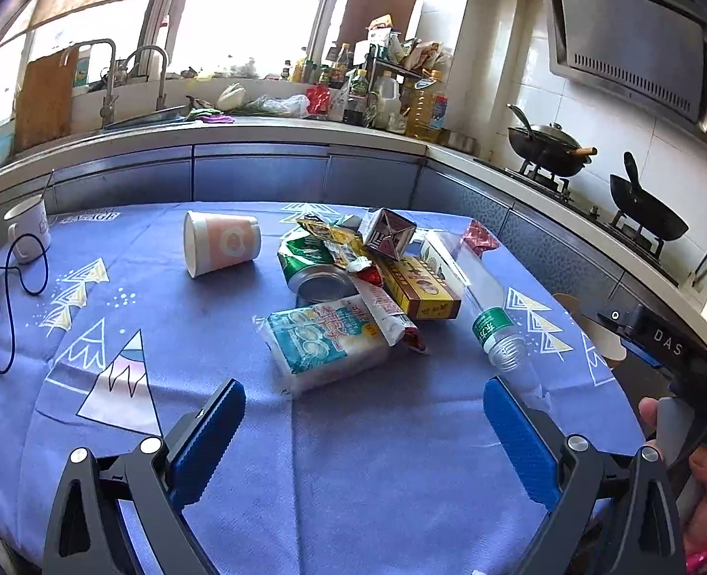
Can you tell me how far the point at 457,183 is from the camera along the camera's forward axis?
0.894m

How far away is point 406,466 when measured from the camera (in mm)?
191

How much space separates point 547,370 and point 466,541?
0.232m

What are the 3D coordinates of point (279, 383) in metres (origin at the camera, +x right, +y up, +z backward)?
(-0.061, -0.078, -0.232)

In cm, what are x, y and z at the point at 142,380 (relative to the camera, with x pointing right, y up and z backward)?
(-18.2, -7.7, -20.0)

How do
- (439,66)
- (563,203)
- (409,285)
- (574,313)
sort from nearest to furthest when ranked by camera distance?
(409,285)
(574,313)
(563,203)
(439,66)

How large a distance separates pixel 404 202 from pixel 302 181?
420 millimetres

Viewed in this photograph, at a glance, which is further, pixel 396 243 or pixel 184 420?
pixel 396 243

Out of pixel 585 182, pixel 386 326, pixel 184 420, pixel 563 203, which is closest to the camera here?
pixel 184 420

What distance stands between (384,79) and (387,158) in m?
0.519

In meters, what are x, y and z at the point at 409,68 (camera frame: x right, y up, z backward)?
(0.245, 1.008, -1.083)

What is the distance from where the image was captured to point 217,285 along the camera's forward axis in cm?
31.4

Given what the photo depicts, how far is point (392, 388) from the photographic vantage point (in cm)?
24.9

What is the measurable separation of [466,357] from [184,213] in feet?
1.609

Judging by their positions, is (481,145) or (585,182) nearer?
(585,182)

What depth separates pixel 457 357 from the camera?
0.292 meters

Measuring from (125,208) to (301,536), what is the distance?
2.031ft

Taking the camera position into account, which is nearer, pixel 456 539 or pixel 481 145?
pixel 456 539

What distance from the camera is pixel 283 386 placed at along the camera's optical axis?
0.230m

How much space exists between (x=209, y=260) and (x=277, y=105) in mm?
974

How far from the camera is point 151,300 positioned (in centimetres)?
27.4

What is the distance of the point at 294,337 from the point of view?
23.1 centimetres

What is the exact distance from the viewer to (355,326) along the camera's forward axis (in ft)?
0.824
